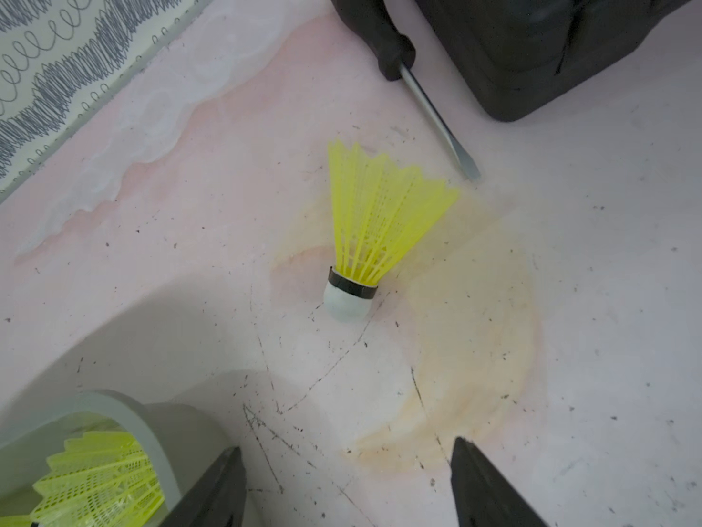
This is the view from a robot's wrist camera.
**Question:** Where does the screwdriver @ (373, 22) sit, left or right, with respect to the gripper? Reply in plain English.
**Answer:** Right!

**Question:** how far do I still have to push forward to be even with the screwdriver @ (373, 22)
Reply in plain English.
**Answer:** About 15.8 centimeters, forward only.

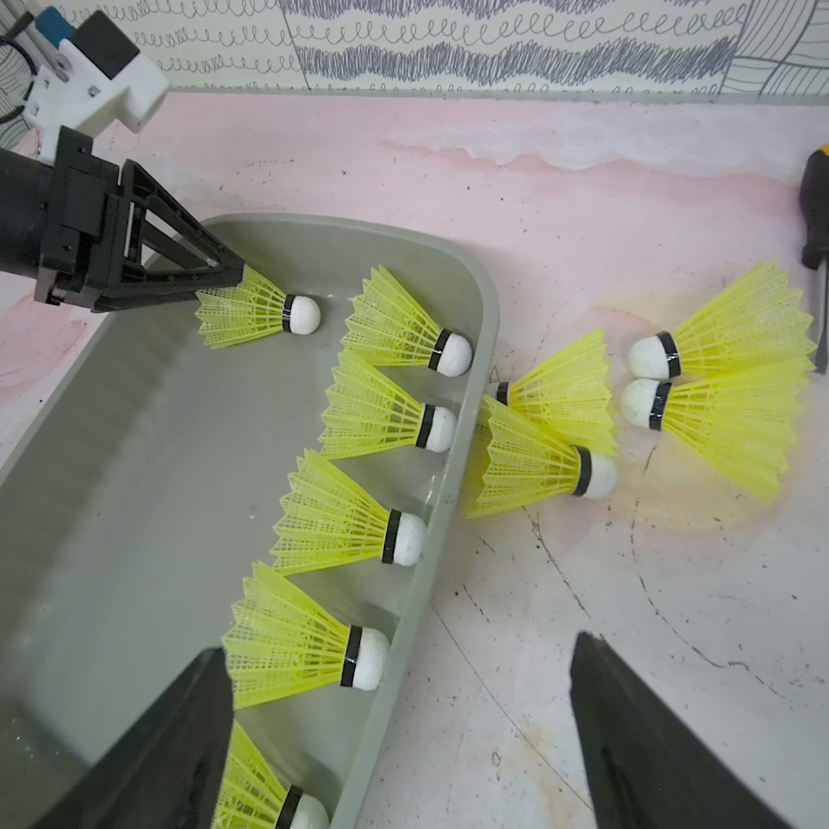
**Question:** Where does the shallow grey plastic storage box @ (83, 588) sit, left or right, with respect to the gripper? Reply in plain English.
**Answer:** Left!

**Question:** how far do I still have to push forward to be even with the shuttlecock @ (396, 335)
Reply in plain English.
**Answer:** About 21.0 centimeters, forward only.

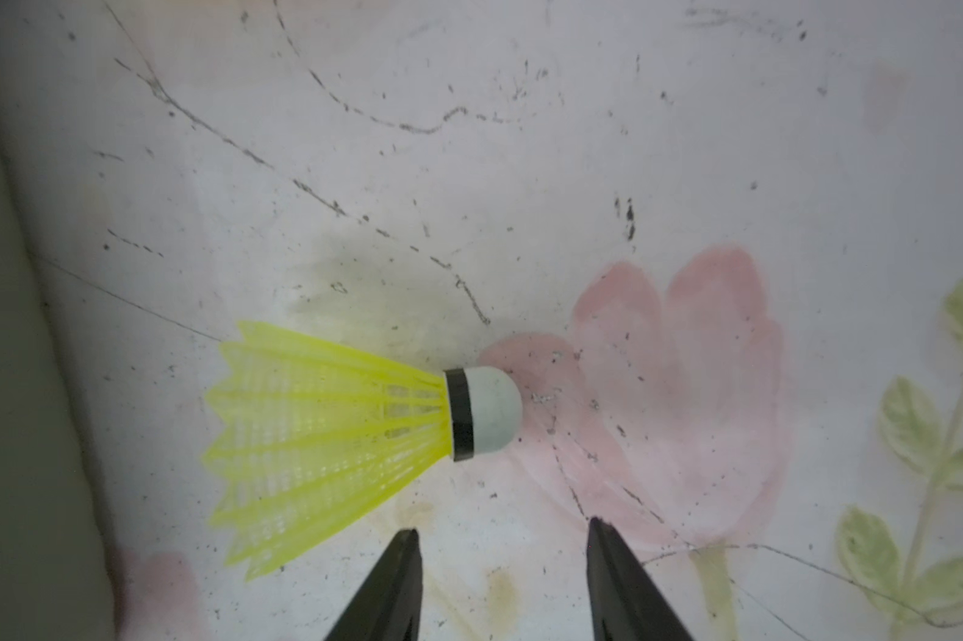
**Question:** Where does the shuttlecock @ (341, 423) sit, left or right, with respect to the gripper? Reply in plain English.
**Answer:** Left!

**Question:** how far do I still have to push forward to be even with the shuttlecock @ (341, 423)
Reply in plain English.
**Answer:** About 4.9 centimeters, forward only.

